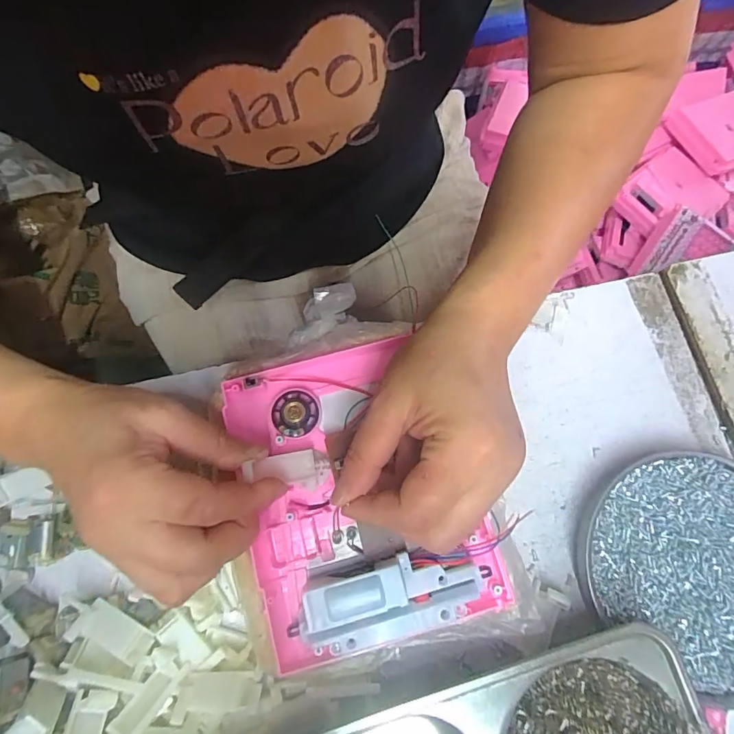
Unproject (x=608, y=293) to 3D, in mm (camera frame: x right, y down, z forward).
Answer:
(180, -55, 335)

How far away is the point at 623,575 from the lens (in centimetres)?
27.2

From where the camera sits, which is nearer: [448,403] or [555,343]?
[448,403]

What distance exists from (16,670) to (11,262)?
29.33 inches

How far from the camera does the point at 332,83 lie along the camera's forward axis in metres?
0.21

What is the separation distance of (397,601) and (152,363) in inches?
37.02

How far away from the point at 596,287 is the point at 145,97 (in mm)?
308

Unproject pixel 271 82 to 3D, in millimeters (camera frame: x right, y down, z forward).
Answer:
(-41, -123, 195)

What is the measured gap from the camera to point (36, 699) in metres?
0.24

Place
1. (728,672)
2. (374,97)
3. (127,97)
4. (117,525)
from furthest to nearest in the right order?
(728,672), (374,97), (117,525), (127,97)

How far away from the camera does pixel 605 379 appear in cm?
31.9

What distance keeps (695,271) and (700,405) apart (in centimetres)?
9.9

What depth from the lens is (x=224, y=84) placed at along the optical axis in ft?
0.61

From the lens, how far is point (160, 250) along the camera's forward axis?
37.6 cm

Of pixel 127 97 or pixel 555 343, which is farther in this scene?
pixel 555 343

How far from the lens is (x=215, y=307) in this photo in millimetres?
384

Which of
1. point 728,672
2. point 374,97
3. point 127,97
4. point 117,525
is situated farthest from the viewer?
point 728,672

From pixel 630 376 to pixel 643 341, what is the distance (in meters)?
0.03

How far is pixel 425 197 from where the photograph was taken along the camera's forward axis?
425mm

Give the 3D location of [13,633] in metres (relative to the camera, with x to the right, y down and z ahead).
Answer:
(-0.198, 0.149, 0.252)

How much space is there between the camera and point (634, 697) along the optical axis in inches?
9.21

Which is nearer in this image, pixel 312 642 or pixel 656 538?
pixel 312 642

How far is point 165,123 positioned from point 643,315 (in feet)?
1.08
